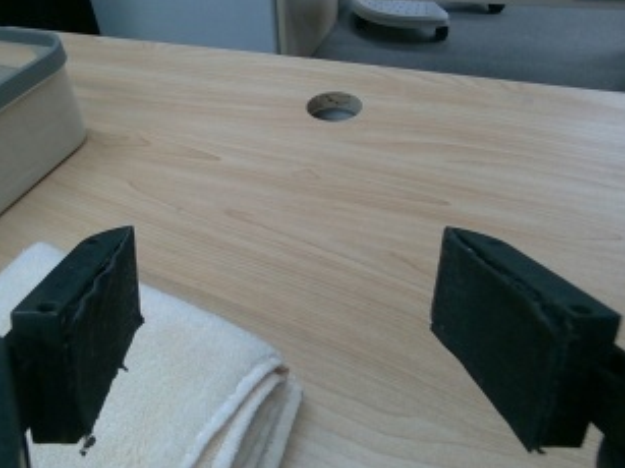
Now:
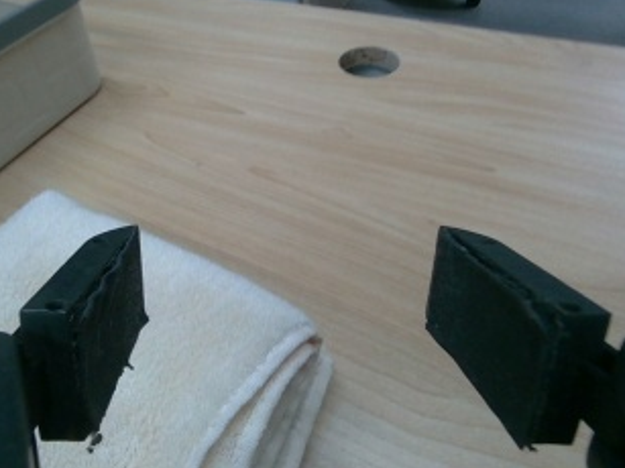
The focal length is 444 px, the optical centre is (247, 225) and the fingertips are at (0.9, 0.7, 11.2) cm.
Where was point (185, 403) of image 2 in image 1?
[165, 433]
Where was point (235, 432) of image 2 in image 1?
[210, 457]
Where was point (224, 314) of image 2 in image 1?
[199, 350]
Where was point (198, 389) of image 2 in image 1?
[177, 419]
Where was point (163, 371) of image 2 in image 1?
[146, 405]
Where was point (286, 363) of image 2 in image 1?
[254, 392]
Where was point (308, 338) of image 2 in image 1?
[274, 368]
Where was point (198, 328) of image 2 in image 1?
[176, 364]
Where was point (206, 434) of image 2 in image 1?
[184, 460]
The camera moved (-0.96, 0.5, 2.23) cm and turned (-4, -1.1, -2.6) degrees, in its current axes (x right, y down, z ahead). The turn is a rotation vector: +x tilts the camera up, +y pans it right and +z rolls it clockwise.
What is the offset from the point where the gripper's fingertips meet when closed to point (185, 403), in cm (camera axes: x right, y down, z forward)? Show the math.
Same point in image 1: (165, 433)
Lens distortion: small
Without the rotation = (165, 433) rotated by (4, 1.1, 2.6) degrees = (168, 392)
Parallax in x = 168 - 185 = -17 px
Pixels from centre = 168 - 247 = -79 px
Depth = (focal length * move right - pixels from centre * move ahead) / parallax = (444 * (-0.96) - (-79) * 2.23) / (-17) = (-426.24 - (-176.17)) / (-17) = -250.07 / (-17) = 14.7 cm
Right of the camera = (x - centre x) * depth / focal length = (185 - 247) * 14.7 / 444 = -2.1 cm
Down from the camera = (y - centre y) * depth / focal length = (403 - 225) * 14.7 / 444 = 5.9 cm
From the fingertips = (right, down, depth) - fingertips = (-2.1, 5.9, 14.7) - (0.9, 0.7, 11.2) = (-3.0, 5.2, 3.5) cm
Between the fingers? no
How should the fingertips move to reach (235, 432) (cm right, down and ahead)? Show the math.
Same point in image 1: (210, 457)
Lens distortion: small
Without the rotation = (210, 457) rotated by (4, 1.1, 2.6) degrees = (210, 417)
Parallax in x = 210 - 235 = -25 px
Pixels from centre = 210 - 247 = -37 px
Depth = (focal length * move right - pixels from centre * move ahead) / parallax = (444 * (-0.96) - (-37) * 2.23) / (-25) = (-426.24 - (-82.51)) / (-25) = -343.73 / (-25) = 13.7 cm
Right of the camera = (x - centre x) * depth / focal length = (235 - 247) * 13.7 / 444 = -0.4 cm
Down from the camera = (y - centre y) * depth / focal length = (432 - 225) * 13.7 / 444 = 6.4 cm
From the fingertips = (right, down, depth) - fingertips = (-0.4, 6.4, 13.7) - (0.9, 0.7, 11.2) = (-1.3, 5.7, 2.5) cm
Between the fingers? no
